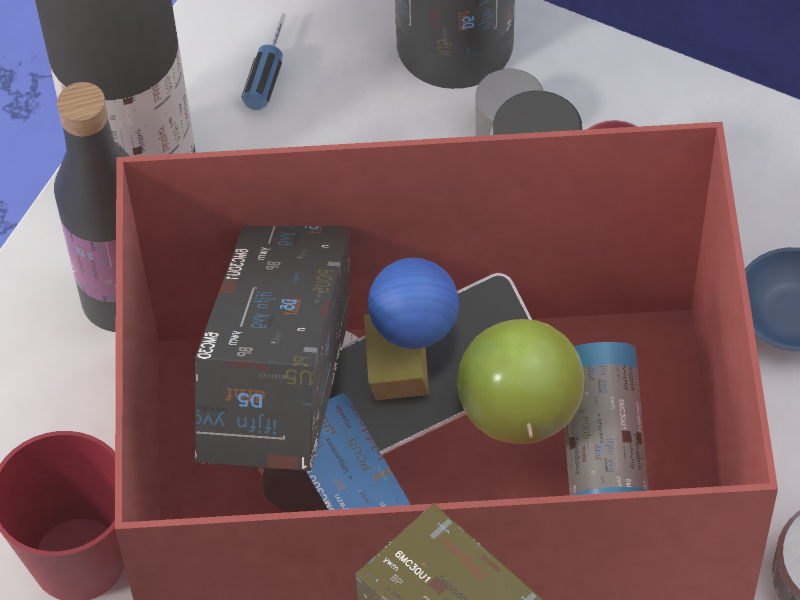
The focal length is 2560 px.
the card near <351, 463> range from camera (feet): 5
which farther the screwdriver near <263, 73> or the box near <273, 347>: screwdriver
lens-to-block near <394, 367> distance (feet): 5
